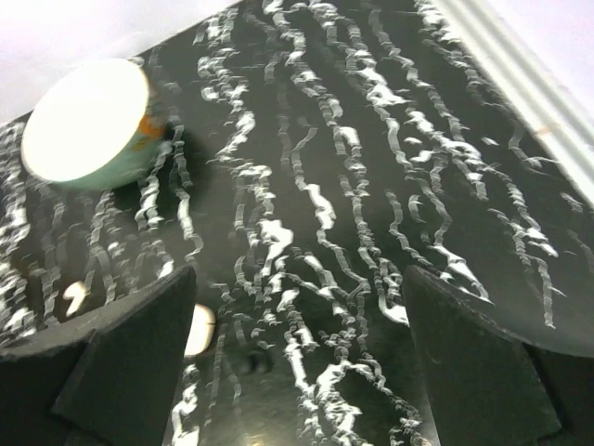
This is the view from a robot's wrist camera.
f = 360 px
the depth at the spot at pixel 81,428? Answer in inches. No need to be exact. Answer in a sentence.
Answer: Looking through the camera, the spot at pixel 81,428 is about 3 in away.
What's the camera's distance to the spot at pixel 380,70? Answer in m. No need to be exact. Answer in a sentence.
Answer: From the viewpoint of this photo, the spot at pixel 380,70 is 0.40 m away.
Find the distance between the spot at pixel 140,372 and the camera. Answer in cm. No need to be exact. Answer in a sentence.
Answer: The estimated depth of the spot at pixel 140,372 from the camera is 10 cm.
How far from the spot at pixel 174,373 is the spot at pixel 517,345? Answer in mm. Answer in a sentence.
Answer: Measured point to point, the spot at pixel 517,345 and the spot at pixel 174,373 are 104 mm apart.
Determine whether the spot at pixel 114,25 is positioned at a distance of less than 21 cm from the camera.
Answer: No
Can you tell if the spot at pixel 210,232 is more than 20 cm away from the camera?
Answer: Yes
